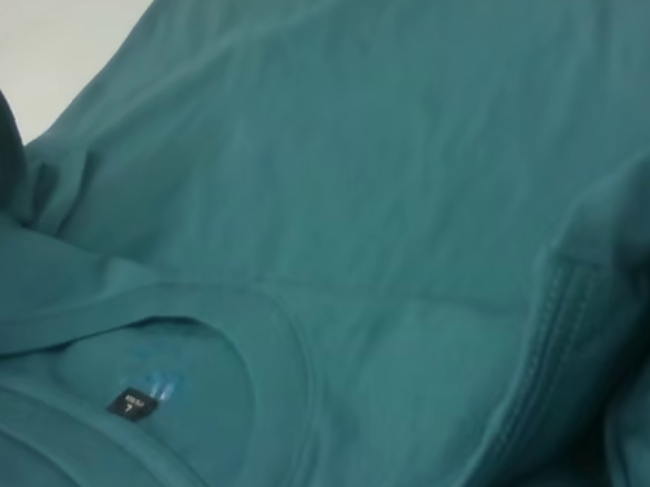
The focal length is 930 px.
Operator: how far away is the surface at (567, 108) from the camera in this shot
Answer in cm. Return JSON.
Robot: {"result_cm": 36.6}
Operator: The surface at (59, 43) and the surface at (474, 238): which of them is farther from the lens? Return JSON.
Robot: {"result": "surface at (59, 43)"}
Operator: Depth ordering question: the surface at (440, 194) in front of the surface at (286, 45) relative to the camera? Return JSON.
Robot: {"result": true}
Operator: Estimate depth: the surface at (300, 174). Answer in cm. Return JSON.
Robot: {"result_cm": 42.2}
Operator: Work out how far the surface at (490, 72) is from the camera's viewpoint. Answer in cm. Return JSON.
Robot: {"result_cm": 40.2}
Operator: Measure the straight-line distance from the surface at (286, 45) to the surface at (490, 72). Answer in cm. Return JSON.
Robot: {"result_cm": 13.3}
